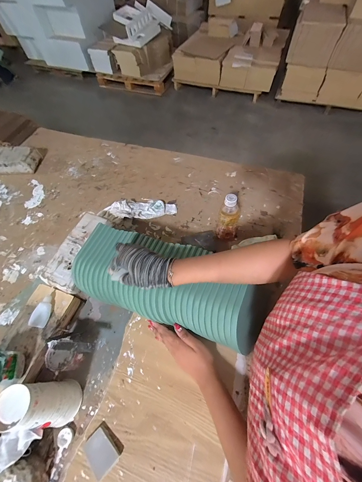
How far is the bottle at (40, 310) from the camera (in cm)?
49.1
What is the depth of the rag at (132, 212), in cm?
70.7
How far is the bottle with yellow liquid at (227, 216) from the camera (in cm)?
59.1
